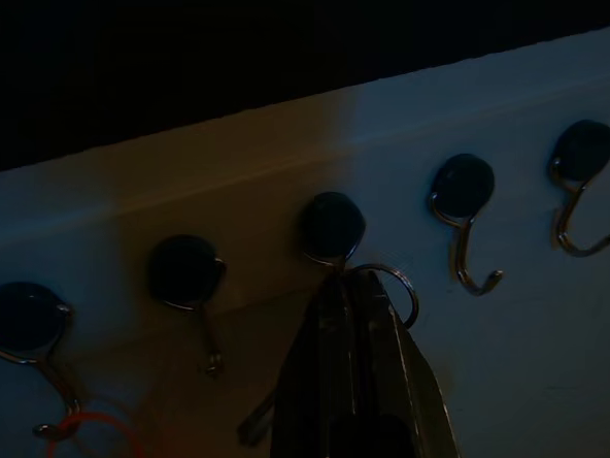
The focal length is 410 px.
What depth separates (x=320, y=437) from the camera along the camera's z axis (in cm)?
6.7

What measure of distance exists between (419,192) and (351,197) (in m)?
0.02

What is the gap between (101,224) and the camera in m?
0.09

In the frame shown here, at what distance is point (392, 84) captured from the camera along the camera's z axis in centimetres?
10.4

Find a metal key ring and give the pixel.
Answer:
(396, 288)

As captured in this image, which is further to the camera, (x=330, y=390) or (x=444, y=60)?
(x=444, y=60)

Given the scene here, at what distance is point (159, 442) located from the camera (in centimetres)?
12.0

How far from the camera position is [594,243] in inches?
5.35

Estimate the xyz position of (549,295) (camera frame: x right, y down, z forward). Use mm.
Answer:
(85, 23, 140)

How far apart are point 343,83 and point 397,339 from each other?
64mm

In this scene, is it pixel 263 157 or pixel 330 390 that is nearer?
pixel 330 390

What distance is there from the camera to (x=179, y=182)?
9.6 cm

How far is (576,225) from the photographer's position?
130 millimetres

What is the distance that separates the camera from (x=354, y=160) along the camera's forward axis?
0.342ft

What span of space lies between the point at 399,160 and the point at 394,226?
1.8 centimetres

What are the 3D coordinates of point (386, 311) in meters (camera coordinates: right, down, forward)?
(0.017, 0.017, 0.086)
